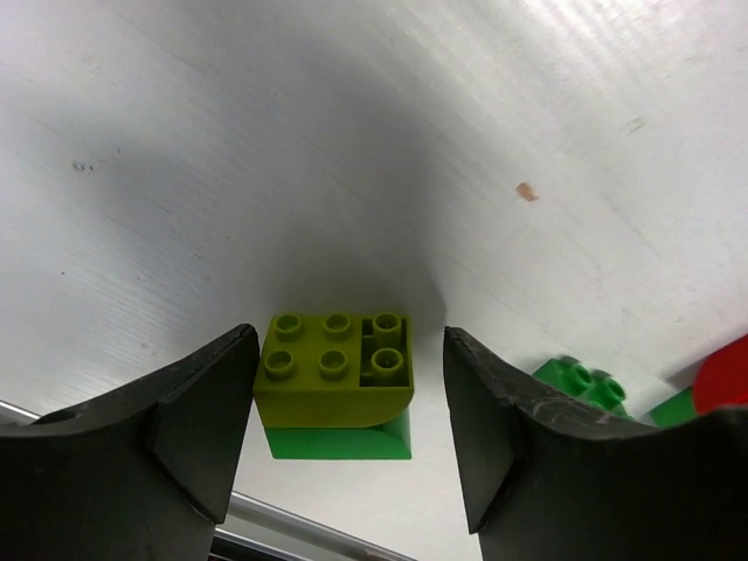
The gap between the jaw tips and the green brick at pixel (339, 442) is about 3.4 cm.
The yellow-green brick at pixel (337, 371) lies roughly 2.2 cm from the fingertips.
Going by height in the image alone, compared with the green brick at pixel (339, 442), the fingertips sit higher.
